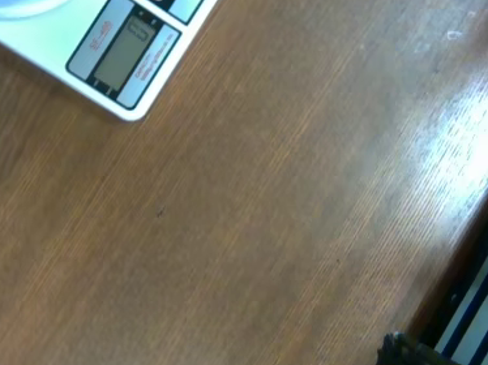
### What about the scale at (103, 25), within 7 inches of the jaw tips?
no

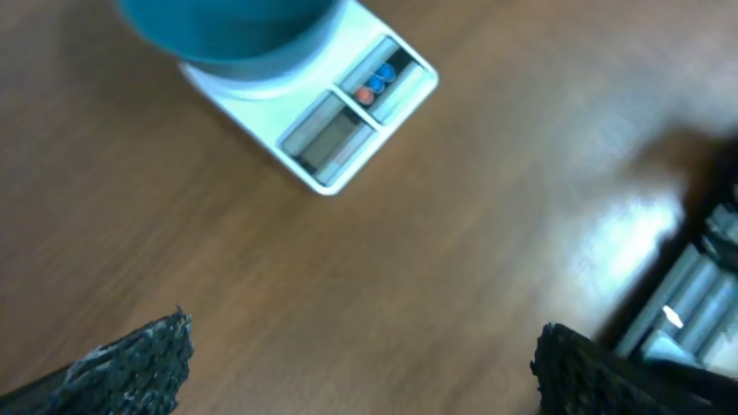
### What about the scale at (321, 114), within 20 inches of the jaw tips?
yes

